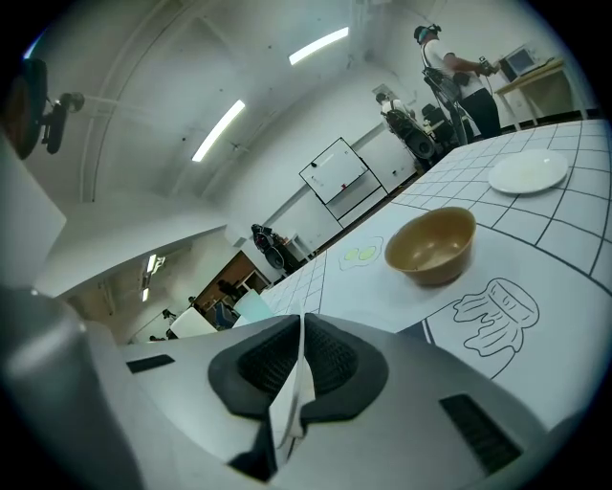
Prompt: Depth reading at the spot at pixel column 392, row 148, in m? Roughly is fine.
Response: ~2.7 meters.

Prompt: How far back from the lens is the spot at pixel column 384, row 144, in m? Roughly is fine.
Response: ~2.7 meters.

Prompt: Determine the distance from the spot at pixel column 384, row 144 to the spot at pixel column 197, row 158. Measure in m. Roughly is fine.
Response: ~3.8 meters.

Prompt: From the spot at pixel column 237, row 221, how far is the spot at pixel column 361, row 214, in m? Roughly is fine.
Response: ~3.2 meters.

